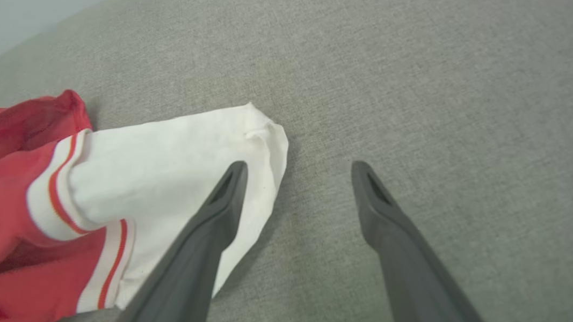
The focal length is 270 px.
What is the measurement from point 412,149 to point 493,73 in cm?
7.2

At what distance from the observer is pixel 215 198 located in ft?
0.292

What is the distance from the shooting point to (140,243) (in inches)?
5.83

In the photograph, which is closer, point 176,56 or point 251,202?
point 251,202

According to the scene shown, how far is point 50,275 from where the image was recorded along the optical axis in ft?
0.451

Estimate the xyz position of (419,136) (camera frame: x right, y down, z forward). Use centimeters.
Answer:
(7.6, -1.4, 14.6)

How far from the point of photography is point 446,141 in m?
0.141

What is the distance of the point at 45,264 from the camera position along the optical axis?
13.9cm

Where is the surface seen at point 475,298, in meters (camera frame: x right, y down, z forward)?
(0.085, 0.062, 0.113)

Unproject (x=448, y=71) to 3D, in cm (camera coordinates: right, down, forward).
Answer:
(10.1, -5.6, 15.6)

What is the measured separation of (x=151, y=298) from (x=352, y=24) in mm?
202

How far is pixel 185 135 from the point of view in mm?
154

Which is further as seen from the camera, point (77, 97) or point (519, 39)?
point (77, 97)

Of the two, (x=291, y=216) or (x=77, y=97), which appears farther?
(x=77, y=97)

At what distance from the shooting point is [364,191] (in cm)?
8.8

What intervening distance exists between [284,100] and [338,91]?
0.120 feet

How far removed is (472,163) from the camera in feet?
0.439

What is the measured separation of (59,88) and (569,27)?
411mm

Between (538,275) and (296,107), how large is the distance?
151mm

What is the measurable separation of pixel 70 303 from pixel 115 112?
137 millimetres

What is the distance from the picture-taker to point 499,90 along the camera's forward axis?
144mm

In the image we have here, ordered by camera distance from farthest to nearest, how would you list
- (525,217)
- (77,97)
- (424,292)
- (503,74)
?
1. (77,97)
2. (503,74)
3. (525,217)
4. (424,292)

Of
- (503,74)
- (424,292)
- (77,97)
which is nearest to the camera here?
(424,292)
